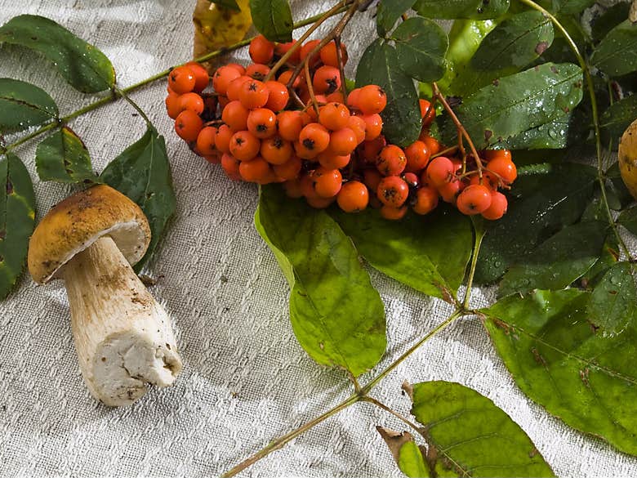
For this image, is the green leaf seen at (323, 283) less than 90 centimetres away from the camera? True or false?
true
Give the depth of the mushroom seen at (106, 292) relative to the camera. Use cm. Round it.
36 centimetres
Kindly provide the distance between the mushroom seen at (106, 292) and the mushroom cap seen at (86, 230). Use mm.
23 millimetres
